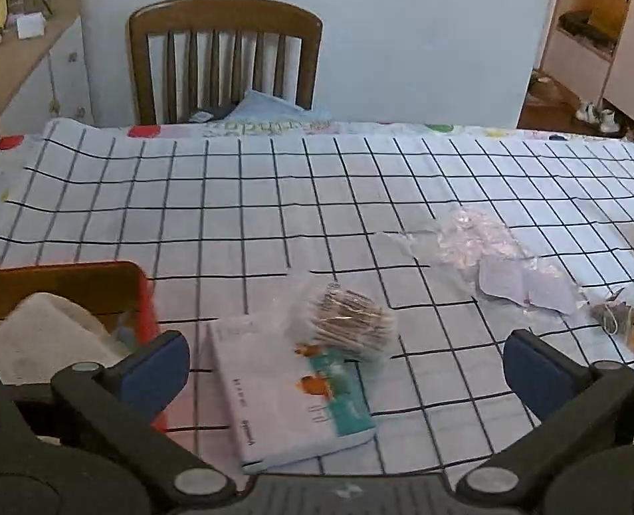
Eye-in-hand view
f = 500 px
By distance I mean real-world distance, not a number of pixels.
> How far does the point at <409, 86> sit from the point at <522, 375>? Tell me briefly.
Close to 132.2 cm.
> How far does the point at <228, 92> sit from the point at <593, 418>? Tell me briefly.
Close to 119.6 cm.
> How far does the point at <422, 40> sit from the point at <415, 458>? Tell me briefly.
Close to 119.7 cm.
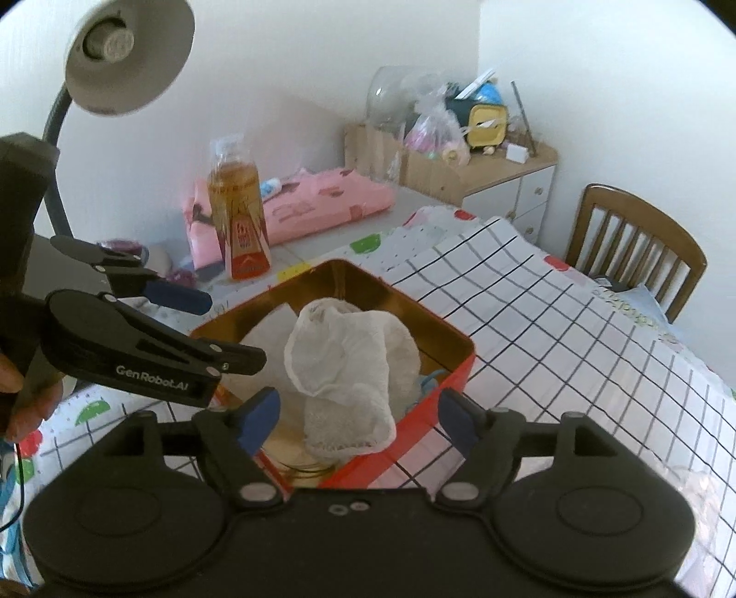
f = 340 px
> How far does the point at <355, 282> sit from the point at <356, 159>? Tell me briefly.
Close to 52.1 cm.
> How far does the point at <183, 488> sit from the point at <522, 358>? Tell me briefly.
Close to 35.0 cm.
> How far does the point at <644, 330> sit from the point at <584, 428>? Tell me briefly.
Close to 43.5 cm.
